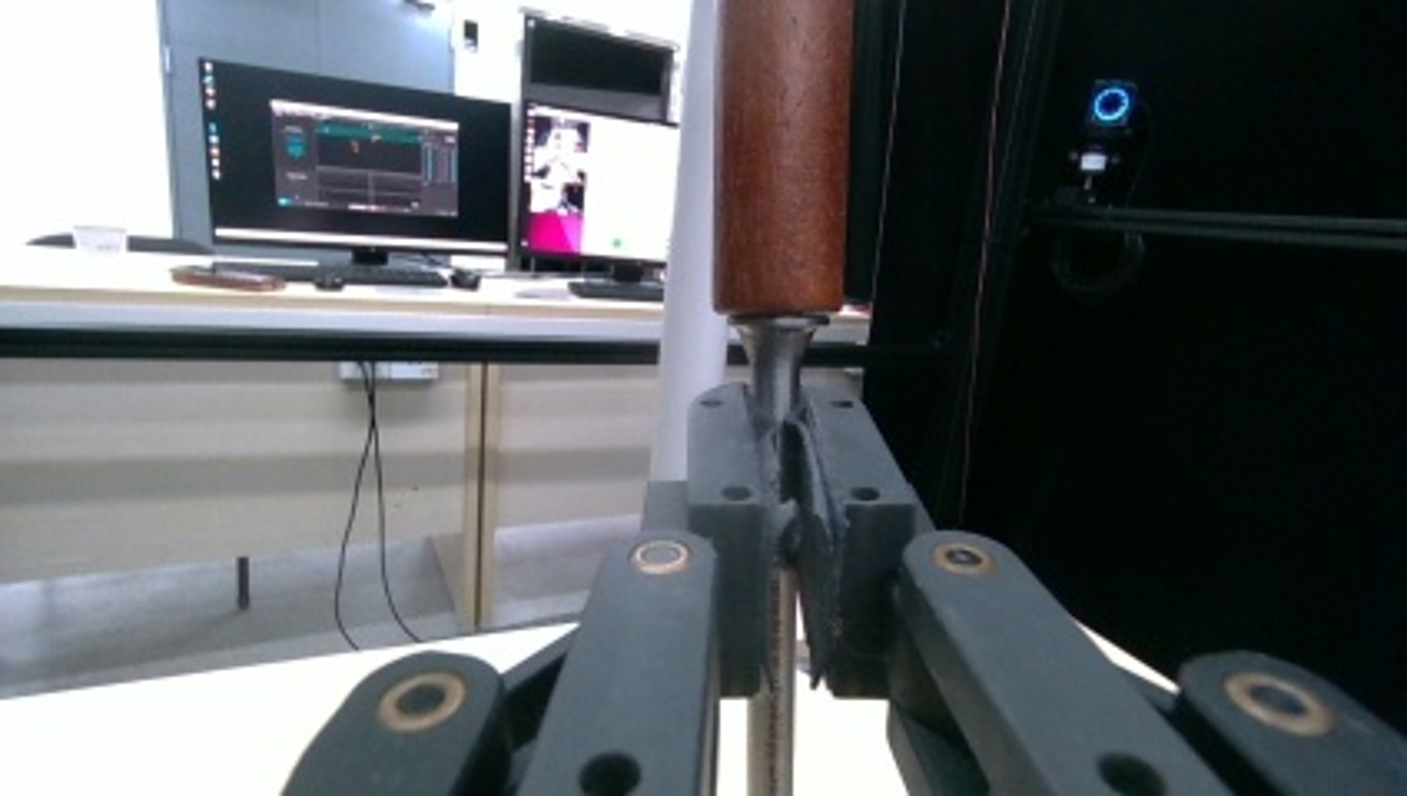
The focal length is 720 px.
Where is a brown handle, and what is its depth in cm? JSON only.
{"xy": [784, 38], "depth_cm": 9.6}
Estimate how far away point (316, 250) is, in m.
1.54
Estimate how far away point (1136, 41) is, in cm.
123.5
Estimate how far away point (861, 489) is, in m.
0.08
